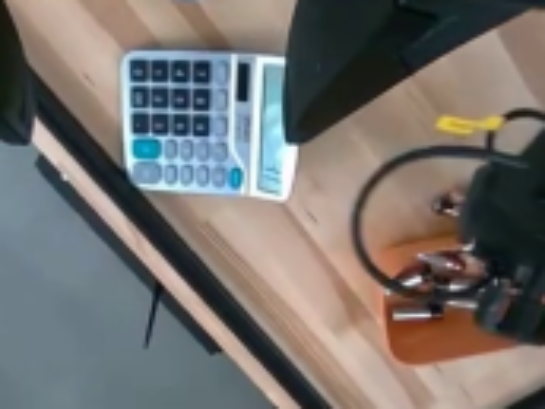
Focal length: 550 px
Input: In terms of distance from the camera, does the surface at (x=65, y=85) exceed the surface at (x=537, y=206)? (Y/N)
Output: Y
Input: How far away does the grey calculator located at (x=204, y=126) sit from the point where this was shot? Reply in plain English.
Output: Roughly 45 centimetres from the viewpoint.
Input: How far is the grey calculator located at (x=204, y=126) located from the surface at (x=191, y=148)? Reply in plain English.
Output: Best guess: 2 centimetres.
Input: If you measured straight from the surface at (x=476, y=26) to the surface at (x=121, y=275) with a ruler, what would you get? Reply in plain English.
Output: Close to 152 centimetres.
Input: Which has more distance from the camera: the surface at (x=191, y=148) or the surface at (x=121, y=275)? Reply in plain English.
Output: The surface at (x=121, y=275).
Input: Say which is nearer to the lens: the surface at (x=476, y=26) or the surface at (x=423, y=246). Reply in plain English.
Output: The surface at (x=476, y=26) sits closer.
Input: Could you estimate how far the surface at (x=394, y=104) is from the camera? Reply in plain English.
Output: About 49 centimetres.
